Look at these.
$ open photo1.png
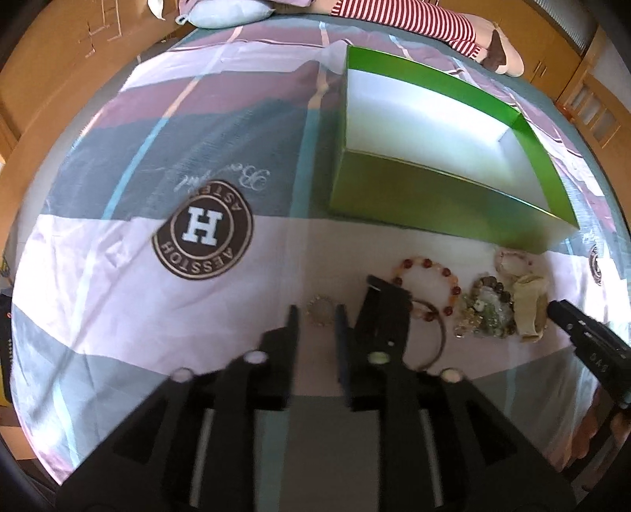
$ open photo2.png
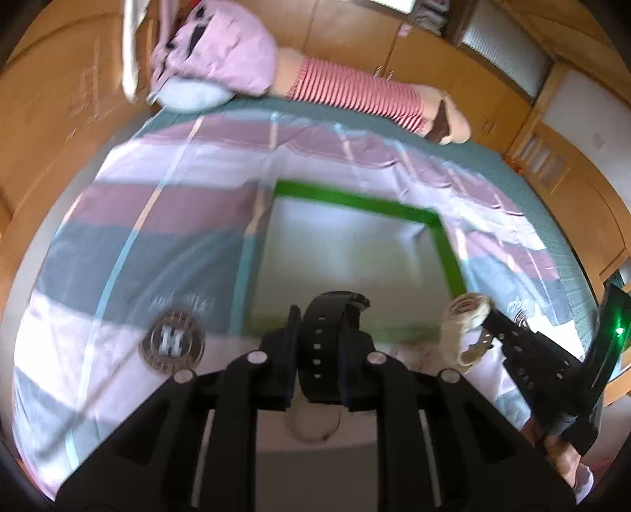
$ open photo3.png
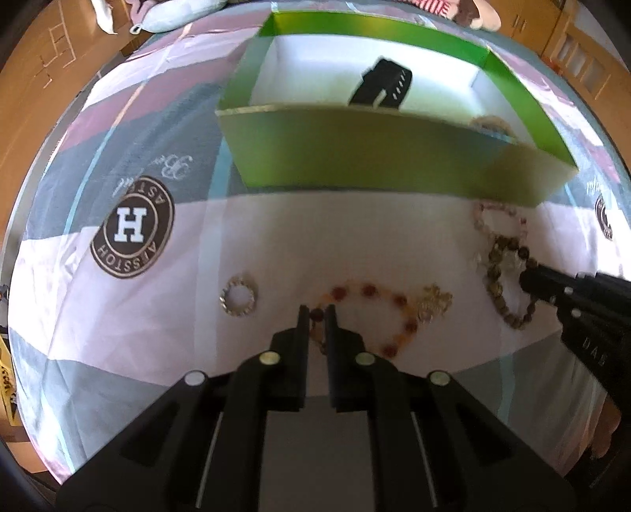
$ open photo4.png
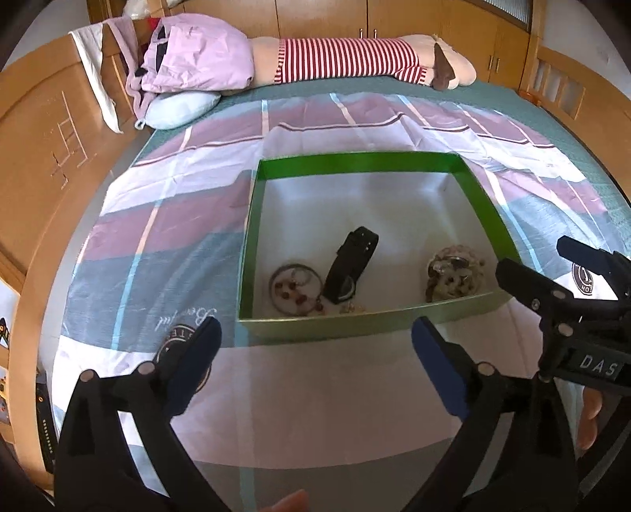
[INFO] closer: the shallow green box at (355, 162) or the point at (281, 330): point at (281, 330)
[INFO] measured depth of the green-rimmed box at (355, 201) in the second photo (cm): 36.0
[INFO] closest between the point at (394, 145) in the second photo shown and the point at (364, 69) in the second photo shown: point at (394, 145) in the second photo shown
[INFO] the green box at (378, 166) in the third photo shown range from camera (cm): 13.9
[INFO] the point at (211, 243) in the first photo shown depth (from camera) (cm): 17.3
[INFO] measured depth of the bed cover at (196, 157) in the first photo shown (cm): 19.9
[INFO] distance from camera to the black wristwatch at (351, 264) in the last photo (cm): 21.6
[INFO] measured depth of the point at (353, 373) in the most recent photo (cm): 20.9
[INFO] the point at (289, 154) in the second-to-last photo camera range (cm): 13.0
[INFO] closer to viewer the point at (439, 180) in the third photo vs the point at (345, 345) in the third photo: point at (345, 345) in the third photo
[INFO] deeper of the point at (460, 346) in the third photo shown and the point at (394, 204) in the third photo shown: point at (394, 204) in the third photo shown
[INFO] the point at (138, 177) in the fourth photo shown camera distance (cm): 42.9
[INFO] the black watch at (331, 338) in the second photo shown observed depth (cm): 10.0
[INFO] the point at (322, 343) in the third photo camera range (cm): 13.1
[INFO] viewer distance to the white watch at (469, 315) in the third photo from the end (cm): 16.9
